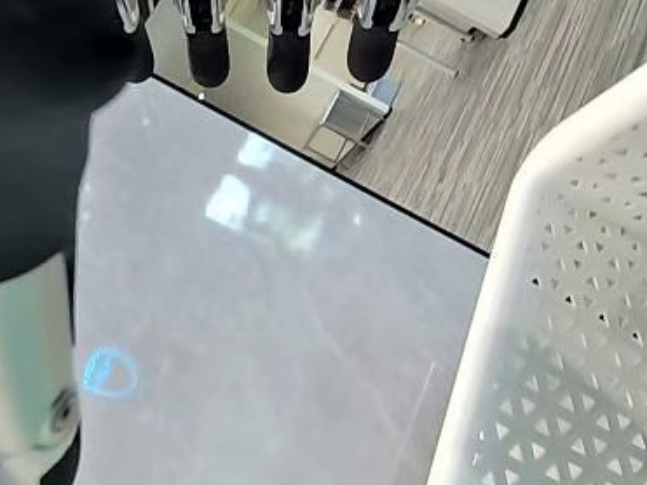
| the spot at 0,307 distance to camera (metres) | 0.06 |
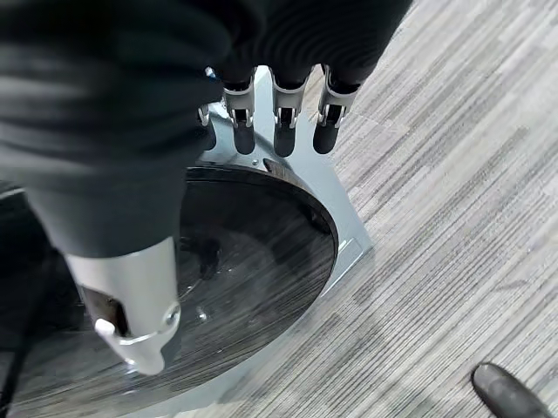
| the spot at 365,160 distance to camera (metres) | 0.76 |
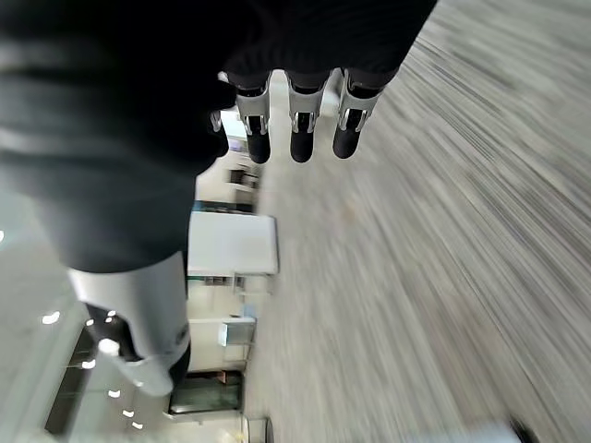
| the spot at 481,97 distance to camera (metres) | 0.88 |
